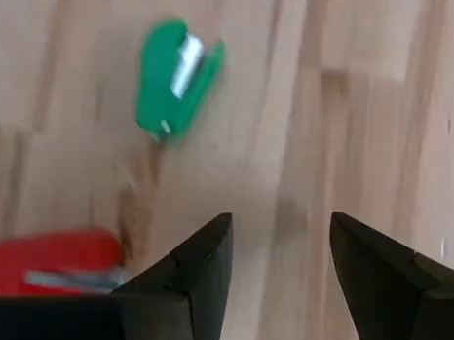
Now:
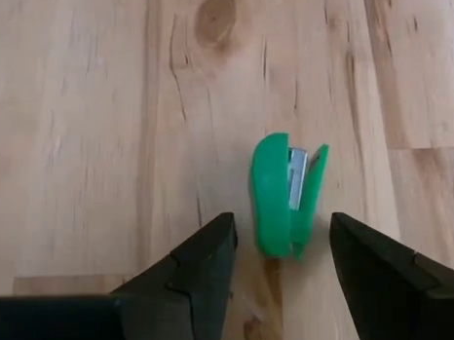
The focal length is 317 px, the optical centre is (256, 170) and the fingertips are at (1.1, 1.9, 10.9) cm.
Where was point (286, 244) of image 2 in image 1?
[158, 120]
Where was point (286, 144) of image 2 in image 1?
[183, 31]
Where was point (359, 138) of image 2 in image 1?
[272, 47]
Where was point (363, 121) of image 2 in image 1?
[282, 28]
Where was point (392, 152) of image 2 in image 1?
[300, 67]
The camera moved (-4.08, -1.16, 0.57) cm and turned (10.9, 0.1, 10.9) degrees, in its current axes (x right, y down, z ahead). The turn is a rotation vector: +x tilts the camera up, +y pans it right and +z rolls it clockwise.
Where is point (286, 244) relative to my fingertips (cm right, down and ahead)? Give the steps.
Match in image 1: (158, 120)
Lens distortion: small
With the camera's turn undone = (158, 120) rotated by (-10.9, -0.1, -10.9) degrees = (156, 200)
Shift in x = 156 - 286 = -130 px
Pixels from centre = 156 - 256 = -100 px
Depth = (focal length * move right - pixels from centre * move ahead) / shift = (317 * (-4.08) - (-100) * 0.57) / (-130) = (-1293.36 - (-57)) / (-130) = -1236.36 / (-130) = 9.5 cm
Right of the camera = (x - centre x) * depth / focal length = (286 - 256) * 9.5 / 317 = 0.9 cm
Down from the camera = (y - centre y) * depth / focal length = (244 - 170) * 9.5 / 317 = 2.2 cm
From the fingertips = (right, down, depth) - fingertips = (0.9, 2.2, 9.5) - (1.1, 1.9, 10.9) = (-0.2, 0.3, -1.4) cm
Between the fingers? yes
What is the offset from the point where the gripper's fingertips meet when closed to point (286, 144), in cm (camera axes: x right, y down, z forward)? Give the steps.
Match in image 1: (183, 31)
Lens distortion: small
With the camera's turn undone = (183, 31) rotated by (-10.9, -0.1, -10.9) degrees = (169, 113)
Shift in x = 169 - 286 = -117 px
Pixels from centre = 169 - 256 = -87 px
Depth = (focal length * move right - pixels from centre * move ahead) / shift = (317 * (-4.08) - (-87) * 0.57) / (-117) = (-1293.36 - (-49.59)) / (-117) = -1243.77 / (-117) = 10.6 cm
Right of the camera = (x - centre x) * depth / focal length = (286 - 256) * 10.6 / 317 = 1.0 cm
Down from the camera = (y - centre y) * depth / focal length = (144 - 170) * 10.6 / 317 = -0.9 cm
From the fingertips = (right, down, depth) - fingertips = (1.0, -0.9, 10.6) - (1.1, 1.9, 10.9) = (-0.1, -2.8, -0.3) cm
Between the fingers? no
